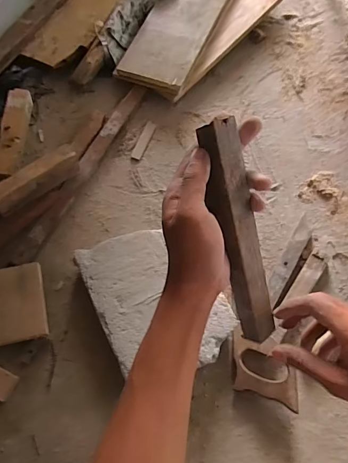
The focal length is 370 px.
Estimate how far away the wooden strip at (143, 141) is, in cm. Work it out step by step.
Opposite edges: (152, 122), (134, 161)
Physical span: about 8.8 cm
Span in the image = sqrt((152 - 134)^2 + (161 - 122)^2) = 43 px
Depth = focal length * physical span / span in the image = 370 * 8.8 / 43 = 75.7 cm
